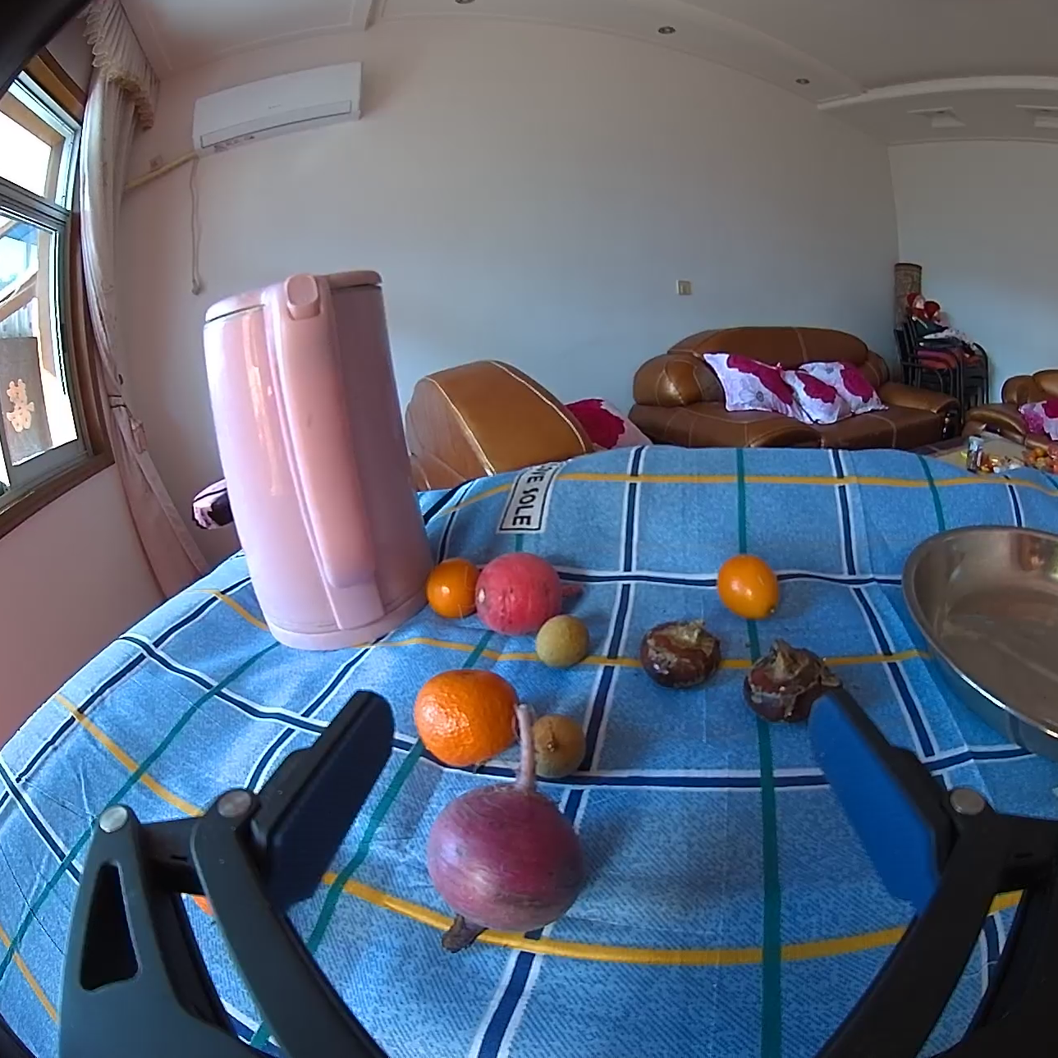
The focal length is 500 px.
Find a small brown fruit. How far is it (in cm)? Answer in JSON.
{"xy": [558, 743], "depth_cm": 19.1}
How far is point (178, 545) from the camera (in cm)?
154.3
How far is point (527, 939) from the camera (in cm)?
12.9
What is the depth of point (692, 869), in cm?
15.1
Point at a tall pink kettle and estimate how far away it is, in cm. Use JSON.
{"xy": [313, 459], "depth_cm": 19.5}
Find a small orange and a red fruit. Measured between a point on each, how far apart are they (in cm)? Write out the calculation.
Small orange: pixel (747, 585), depth ≈ 28.1 cm
Red fruit: pixel (518, 592), depth ≈ 27.6 cm
Offset in the image plane ≈ 13.0 cm
Depth offset = 28.1 − 27.6 = 0.5 cm
Straight-line distance = √(offset in the image plane² + depth offset²) = √(13.0² + 0.5²) = 13.0 cm
